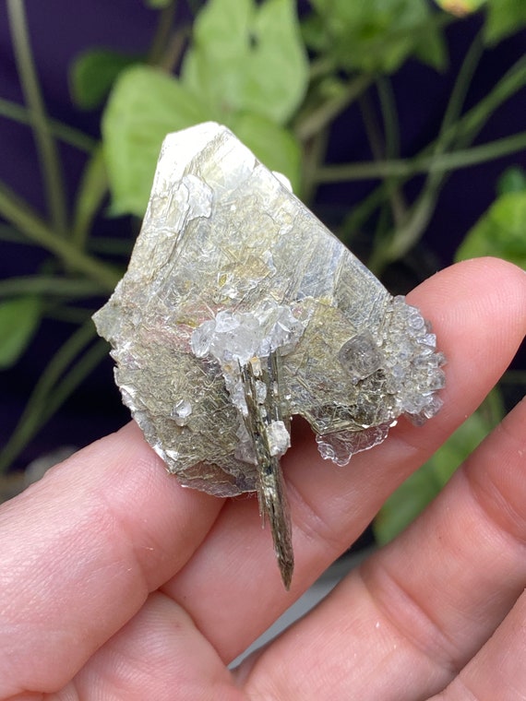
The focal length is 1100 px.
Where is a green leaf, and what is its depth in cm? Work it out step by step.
Location: (141, 132)
Opposite edges: (115, 213), (161, 73)
Size in the image = sqrt((161 - 115)**2 + (213 - 73)**2) = 147 px
Actual size ~ 4.0 cm
Distance from the camera = focal length * actual size / size in the image = 1100 * 4.0 / 147 = 29.9 cm
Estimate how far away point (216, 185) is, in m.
0.263
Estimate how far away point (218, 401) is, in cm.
26.7
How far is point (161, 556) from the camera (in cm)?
27.6
